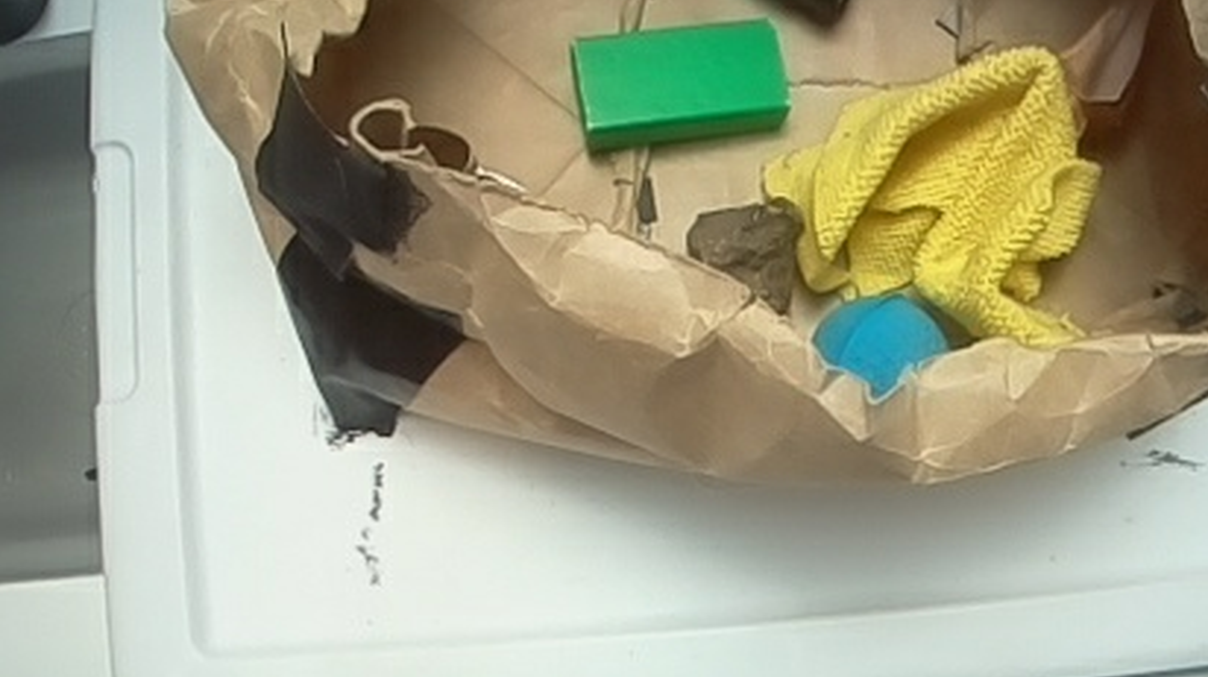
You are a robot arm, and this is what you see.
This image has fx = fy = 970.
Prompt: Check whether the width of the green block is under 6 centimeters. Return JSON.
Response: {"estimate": true}

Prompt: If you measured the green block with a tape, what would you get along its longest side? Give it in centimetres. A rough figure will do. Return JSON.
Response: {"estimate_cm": 6}

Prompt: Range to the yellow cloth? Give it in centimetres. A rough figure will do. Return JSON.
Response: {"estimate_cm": 27}

